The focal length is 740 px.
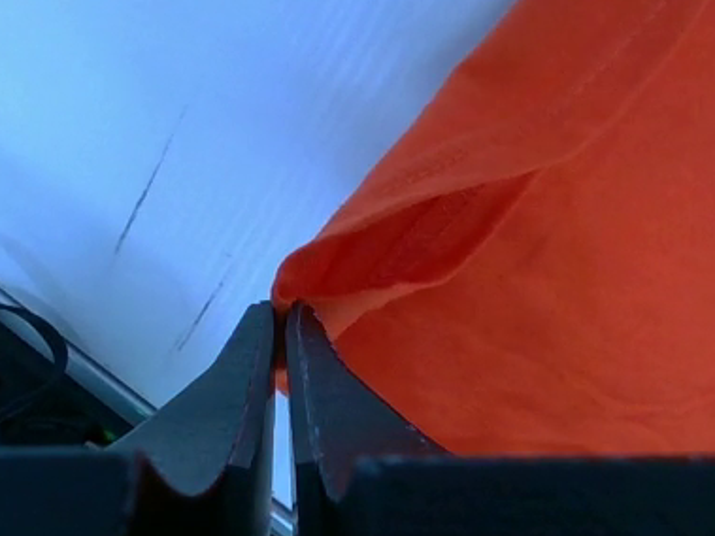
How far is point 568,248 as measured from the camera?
0.733ft

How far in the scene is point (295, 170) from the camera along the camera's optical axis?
0.244 meters

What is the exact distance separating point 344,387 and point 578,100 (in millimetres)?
137

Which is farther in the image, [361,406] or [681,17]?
[681,17]

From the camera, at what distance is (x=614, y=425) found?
23.5cm

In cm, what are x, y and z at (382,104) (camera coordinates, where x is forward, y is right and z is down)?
(23.3, 0.7, -5.1)

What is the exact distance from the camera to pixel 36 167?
10.53 inches

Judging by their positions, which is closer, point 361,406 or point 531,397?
point 361,406

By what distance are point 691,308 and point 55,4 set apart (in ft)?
0.762

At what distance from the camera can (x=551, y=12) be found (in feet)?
0.680

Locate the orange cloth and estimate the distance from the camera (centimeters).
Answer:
(625, 187), 21.8 centimeters

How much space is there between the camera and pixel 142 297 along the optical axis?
266 mm

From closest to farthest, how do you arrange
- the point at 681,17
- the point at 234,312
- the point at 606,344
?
the point at 681,17
the point at 606,344
the point at 234,312

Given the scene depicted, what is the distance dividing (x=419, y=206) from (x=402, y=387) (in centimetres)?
6.4

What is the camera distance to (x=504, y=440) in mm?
242

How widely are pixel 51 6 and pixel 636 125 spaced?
0.200 metres

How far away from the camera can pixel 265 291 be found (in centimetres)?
25.6

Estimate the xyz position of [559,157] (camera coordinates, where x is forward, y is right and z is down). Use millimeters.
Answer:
(207, 55, -30)
